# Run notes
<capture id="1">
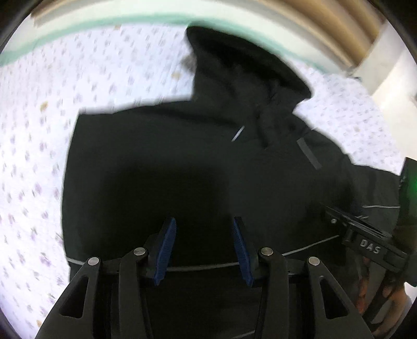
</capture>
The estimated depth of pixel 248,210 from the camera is 17 centimetres.
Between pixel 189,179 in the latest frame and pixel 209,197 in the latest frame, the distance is 3 centimetres.
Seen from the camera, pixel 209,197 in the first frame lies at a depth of 16 centimetres.
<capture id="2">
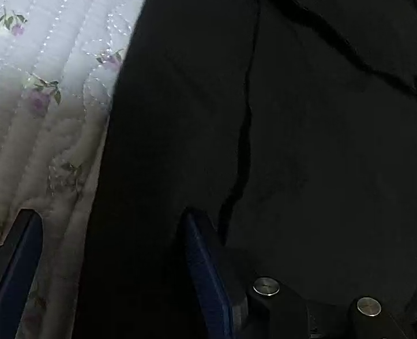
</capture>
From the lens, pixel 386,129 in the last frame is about 19 centimetres away.
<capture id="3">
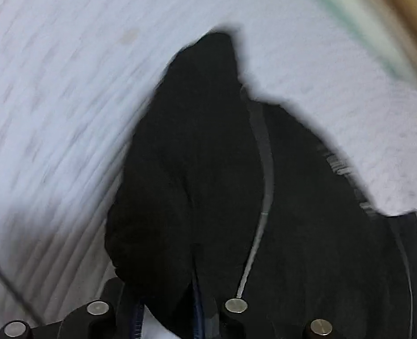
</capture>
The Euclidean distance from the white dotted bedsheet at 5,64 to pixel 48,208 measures 19 centimetres.
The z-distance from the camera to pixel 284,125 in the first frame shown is 24 centimetres.
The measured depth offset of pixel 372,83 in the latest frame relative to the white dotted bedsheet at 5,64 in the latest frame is 54 centimetres.
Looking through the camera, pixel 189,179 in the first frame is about 16 centimetres away.
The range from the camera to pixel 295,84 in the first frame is 27 centimetres.
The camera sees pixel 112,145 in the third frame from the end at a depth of 15 centimetres.
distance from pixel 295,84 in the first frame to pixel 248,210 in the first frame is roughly 30 centimetres
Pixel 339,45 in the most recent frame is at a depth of 74 centimetres.
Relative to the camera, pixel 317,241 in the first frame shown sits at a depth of 18 centimetres.
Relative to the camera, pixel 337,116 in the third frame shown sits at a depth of 60 centimetres.
